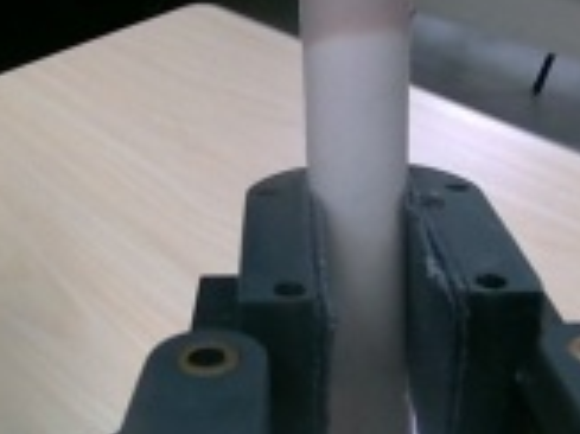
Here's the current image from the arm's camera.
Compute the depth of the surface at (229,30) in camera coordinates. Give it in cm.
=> 72.5 cm or so.
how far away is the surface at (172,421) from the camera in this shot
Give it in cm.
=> 6.2 cm or so.
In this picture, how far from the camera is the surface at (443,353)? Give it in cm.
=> Depth: 7.9 cm.
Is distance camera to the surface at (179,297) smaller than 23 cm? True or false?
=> False.
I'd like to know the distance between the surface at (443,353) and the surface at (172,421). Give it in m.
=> Somewhere around 0.030 m.
